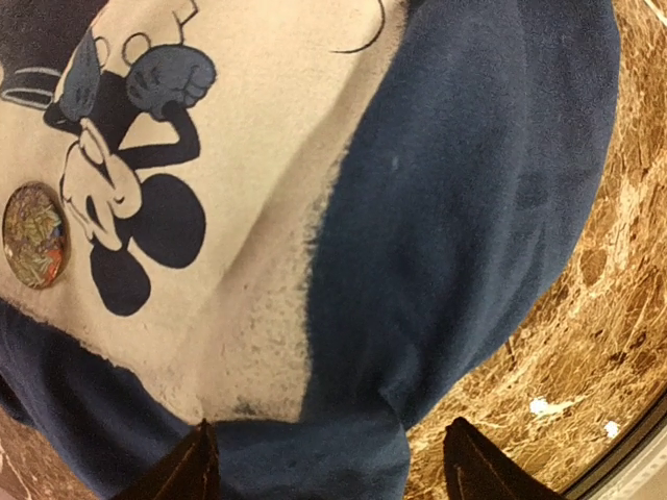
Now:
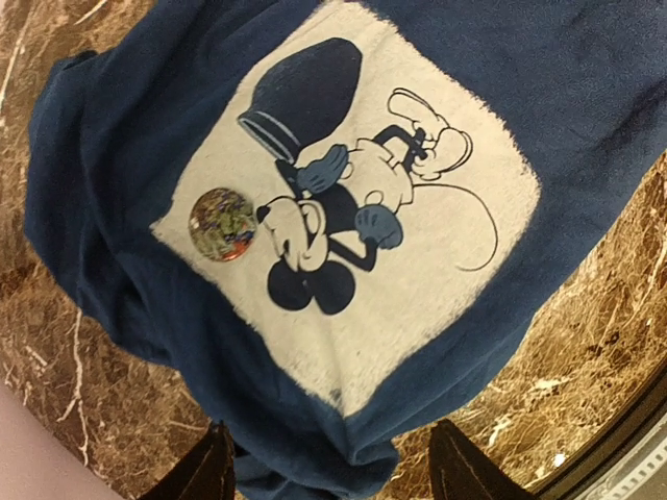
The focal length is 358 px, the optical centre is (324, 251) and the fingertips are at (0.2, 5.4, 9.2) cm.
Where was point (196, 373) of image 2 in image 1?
[64, 456]
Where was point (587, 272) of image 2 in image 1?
[616, 262]
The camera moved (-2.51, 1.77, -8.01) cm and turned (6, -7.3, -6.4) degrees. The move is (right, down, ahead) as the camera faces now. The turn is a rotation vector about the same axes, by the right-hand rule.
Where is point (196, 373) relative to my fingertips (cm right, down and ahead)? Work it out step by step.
In image 1: (64, 456)
Lens distortion: too large to triangulate
Depth by eye ≈ 18.2 cm
Right of the camera ≈ -7.1 cm
Down from the camera ≈ 6.8 cm
Offset = (right, down, depth) − fingertips = (-7.1, 6.8, 18.2) − (0.2, 5.4, 9.2) = (-7.3, 1.4, 9.0) cm
Between the fingers? no
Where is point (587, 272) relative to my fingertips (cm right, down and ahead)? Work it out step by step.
In image 1: (616, 262)
Lens distortion: large, but it has little effect on this depth
Corrected for the turn = (616, 262) rotated by (-6, 7.3, 6.4) degrees = (701, 344)
Parallax in x = 701 − 587 = 114 px
Pixels from centre = 701 − 324 = 377 px
Depth = (focal length × move right − pixels from centre × move ahead) ÷ parallax = (358 × (-2.51) − 377 × (-8.01)) ÷ 114 = (-898.58 − (-3019.77)) ÷ 114 = 2121.19 ÷ 114 = 18.6 cm
Right of the camera ≈ 16.8 cm
Down from the camera ≈ 1.3 cm
Offset = (right, down, depth) − fingertips = (16.8, 1.3, 18.6) − (0.2, 5.4, 9.2) = (16.6, -4.1, 9.4) cm
Between the fingers? no
